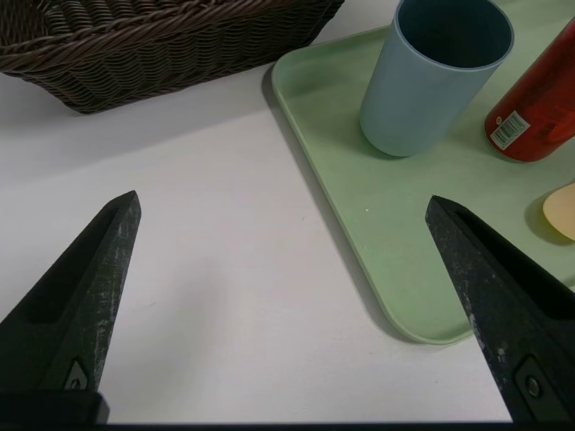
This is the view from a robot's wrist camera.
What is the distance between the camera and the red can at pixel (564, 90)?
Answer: approximately 264 millimetres
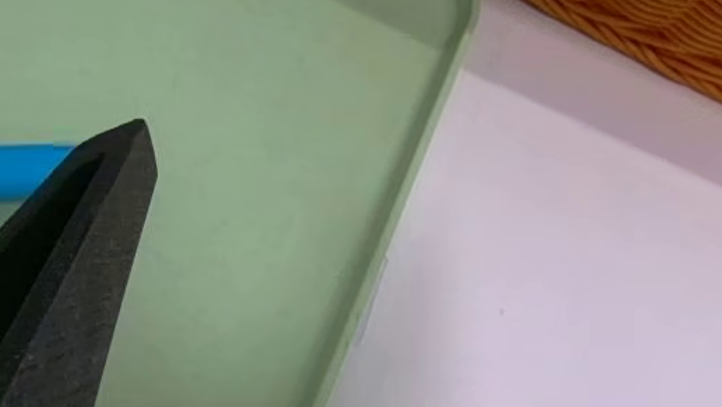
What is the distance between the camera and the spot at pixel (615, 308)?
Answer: approximately 285 millimetres
